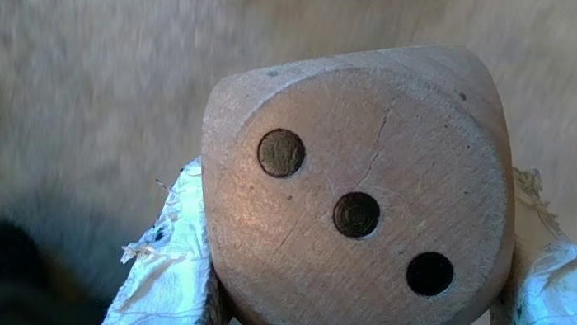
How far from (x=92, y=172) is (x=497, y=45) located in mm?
400

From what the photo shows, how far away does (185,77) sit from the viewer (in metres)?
0.500

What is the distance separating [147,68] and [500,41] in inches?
12.67

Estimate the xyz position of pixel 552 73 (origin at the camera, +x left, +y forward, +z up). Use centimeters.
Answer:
(-23.9, 47.5, 8.0)

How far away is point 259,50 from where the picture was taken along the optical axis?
0.490 meters

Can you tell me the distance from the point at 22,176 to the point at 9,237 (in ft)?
0.209

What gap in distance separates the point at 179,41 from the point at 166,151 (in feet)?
0.338

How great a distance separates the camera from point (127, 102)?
1.670 feet

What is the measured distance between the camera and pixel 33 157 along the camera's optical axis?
527mm

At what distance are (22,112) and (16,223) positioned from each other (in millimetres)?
115

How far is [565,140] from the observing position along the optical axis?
488mm

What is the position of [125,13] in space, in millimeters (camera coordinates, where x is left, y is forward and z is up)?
(147, 492, 133)

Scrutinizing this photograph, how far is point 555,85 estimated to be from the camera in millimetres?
477

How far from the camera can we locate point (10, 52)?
506 mm

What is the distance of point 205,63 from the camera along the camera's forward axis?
496 millimetres

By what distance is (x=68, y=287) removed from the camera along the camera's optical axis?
1.823 ft

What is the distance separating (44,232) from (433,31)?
16.86 inches

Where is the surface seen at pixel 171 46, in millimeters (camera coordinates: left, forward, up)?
(107, 495, 105)
